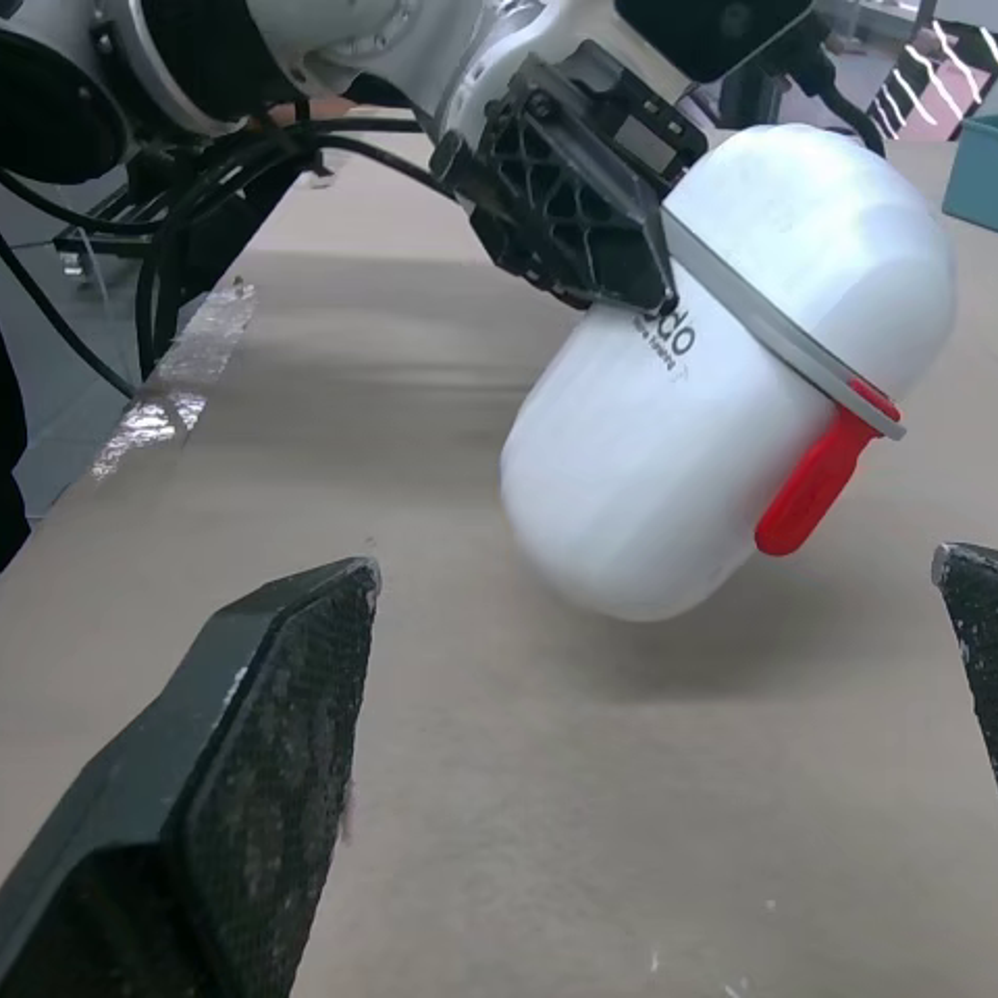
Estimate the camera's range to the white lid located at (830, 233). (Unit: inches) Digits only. 5.8
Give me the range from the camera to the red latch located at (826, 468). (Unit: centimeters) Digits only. 15.2
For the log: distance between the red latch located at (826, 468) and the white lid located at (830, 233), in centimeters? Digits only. 4.3
